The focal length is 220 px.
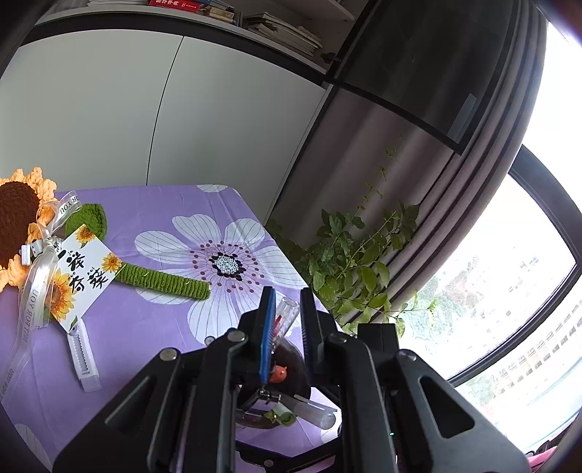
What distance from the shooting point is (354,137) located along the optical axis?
0.703 metres

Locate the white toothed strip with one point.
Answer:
(82, 360)

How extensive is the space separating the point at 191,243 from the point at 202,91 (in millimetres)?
419

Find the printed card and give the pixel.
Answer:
(82, 273)

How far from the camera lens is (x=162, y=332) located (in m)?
0.193

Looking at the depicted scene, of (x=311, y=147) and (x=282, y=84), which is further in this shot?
(x=311, y=147)

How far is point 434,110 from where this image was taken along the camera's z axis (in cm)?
45.2

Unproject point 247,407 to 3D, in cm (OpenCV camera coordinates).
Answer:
(-2.4, 9.1, 9.3)

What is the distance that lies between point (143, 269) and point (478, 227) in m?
0.876

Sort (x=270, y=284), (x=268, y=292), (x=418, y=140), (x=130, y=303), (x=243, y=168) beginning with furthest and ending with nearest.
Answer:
(x=243, y=168)
(x=418, y=140)
(x=270, y=284)
(x=130, y=303)
(x=268, y=292)

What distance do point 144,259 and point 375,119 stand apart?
744 millimetres

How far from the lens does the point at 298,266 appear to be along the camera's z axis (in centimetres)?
62.1

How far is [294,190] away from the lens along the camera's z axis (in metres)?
0.926

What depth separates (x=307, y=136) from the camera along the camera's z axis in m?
0.825

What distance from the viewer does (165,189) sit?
370mm

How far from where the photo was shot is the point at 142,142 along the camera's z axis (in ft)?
1.456

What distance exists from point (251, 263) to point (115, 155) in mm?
472

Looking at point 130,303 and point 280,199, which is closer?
point 130,303

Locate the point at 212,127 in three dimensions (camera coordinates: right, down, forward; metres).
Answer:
(-0.225, -0.310, 0.548)
